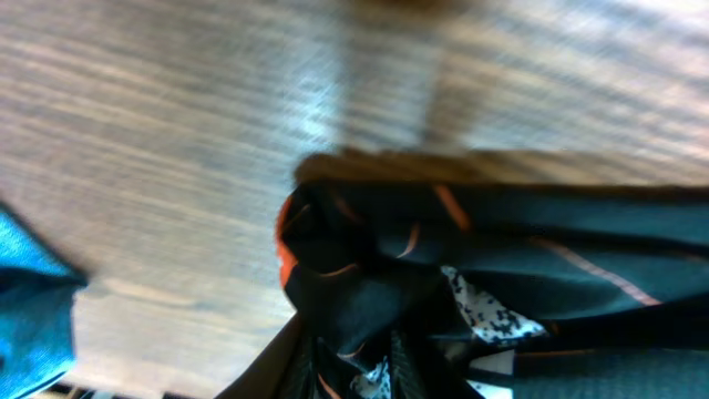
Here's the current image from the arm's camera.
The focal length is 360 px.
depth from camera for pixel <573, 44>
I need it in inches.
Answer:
Close to 2 inches.
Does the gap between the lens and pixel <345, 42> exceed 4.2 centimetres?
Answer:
Yes
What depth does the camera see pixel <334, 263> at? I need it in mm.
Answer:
About 84 millimetres from the camera.
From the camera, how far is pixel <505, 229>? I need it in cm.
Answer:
8 centimetres from the camera.
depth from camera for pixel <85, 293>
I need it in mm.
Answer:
The depth is 169 millimetres.
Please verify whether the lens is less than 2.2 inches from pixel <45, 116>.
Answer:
No
